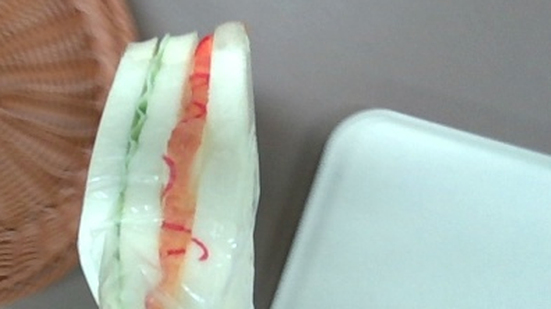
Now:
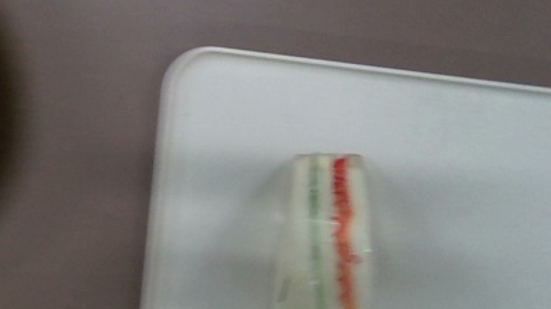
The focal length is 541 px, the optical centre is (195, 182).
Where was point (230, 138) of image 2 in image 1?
[382, 210]
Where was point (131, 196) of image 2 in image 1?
[259, 253]
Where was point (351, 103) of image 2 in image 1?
[523, 194]
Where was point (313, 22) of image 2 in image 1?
[502, 102]
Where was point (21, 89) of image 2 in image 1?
hidden
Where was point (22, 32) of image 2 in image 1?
hidden
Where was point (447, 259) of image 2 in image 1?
out of view
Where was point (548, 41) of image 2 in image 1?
out of view
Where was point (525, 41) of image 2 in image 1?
out of view
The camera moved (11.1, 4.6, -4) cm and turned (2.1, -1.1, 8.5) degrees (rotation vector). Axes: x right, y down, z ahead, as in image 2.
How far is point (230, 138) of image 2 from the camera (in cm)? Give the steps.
In image 1: (382, 210)
Lens distortion: small
Without the rotation = (382, 210) rotated by (-2.1, 1.1, -8.5) degrees = (398, 201)
Disparity in x = 398 - 230 = 168 px
Pixels from centre = 398 - 195 = 203 px
Depth = (focal length * move right - pixels from centre * move ahead) / disparity = (541 * 11.1 - 203 * (-4)) / 168 = (6005.1 - (-812)) / 168 = 6817.1 / 168 = 40.6 cm
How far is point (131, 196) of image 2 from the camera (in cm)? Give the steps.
In image 1: (259, 253)
Lens distortion: small
Without the rotation = (259, 253) rotated by (-2.1, 1.1, -8.5) degrees = (281, 262)
Disparity in x = 281 - 131 = 150 px
Pixels from centre = 281 - 195 = 86 px
Depth = (focal length * move right - pixels from centre * move ahead) / disparity = (541 * 11.1 - 86 * (-4)) / 150 = (6005.1 - (-344)) / 150 = 6349.1 / 150 = 42.3 cm
